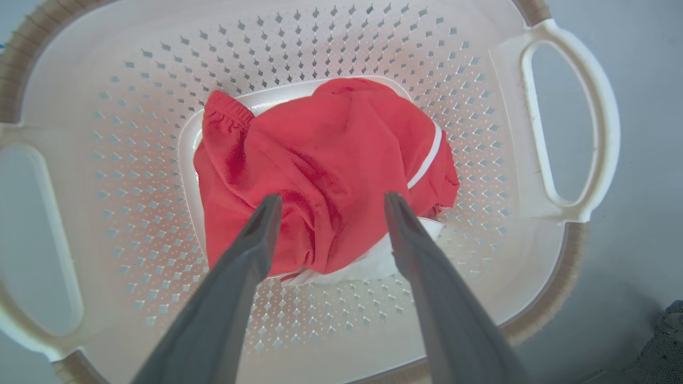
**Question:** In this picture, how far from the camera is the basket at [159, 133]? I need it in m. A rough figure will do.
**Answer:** 0.20

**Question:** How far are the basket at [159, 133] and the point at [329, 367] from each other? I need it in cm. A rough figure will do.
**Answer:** 21

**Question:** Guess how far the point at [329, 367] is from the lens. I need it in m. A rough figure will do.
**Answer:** 0.16

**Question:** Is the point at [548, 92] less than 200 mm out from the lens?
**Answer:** No.

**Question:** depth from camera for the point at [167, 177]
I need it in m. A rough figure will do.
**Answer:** 0.21

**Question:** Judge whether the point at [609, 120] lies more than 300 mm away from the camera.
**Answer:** No.

